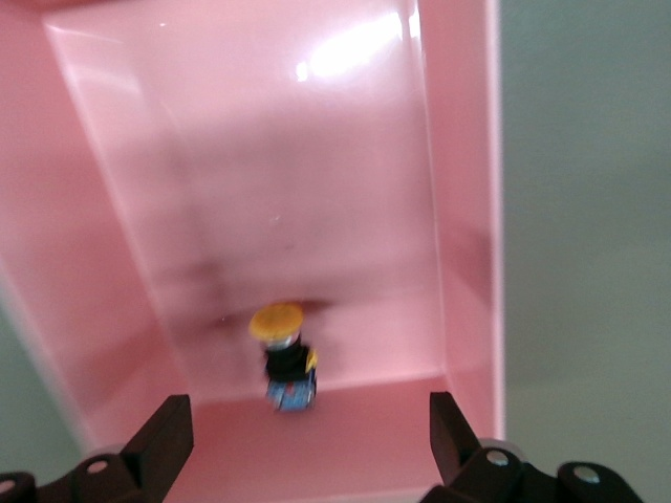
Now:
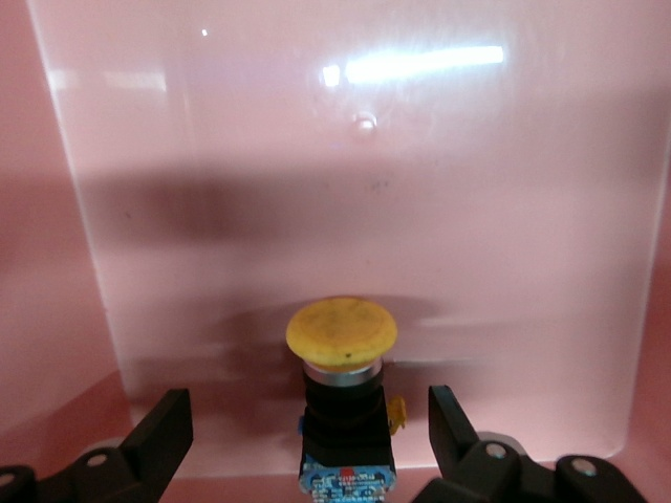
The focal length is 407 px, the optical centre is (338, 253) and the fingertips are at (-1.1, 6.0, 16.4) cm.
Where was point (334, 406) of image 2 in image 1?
[278, 358]
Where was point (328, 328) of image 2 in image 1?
[268, 319]
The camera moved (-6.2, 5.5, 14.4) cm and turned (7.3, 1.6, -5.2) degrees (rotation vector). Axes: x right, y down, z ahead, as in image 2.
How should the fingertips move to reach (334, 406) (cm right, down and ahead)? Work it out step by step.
Match in image 1: (278, 358)
Lens distortion: small
Without the rotation = (278, 358) rotated by (-7.3, -1.6, 5.2) degrees = (251, 409)
Shift in x = 251 - 334 = -83 px
Pixels from centre = 251 - 338 = -87 px
Depth = (focal length × move right - pixels from centre × move ahead) / shift = (407 × (-6.2) - (-87) × 14.4) / (-83) = (-2523.4 - (-1252.8)) / (-83) = -1270.6 / (-83) = 15.3 cm
Right of the camera = (x - centre x) × depth / focal length = (334 - 338) × 15.3 / 407 = -0.2 cm
Down from the camera = (y - centre y) × depth / focal length = (406 - 253) × 15.3 / 407 = 5.8 cm
From the fingertips = (right, down, depth) - fingertips = (-0.2, 5.8, 15.3) - (-1.1, 6.0, 16.4) = (0.9, -0.2, -1.1) cm
Is that point where the fingertips would close? yes
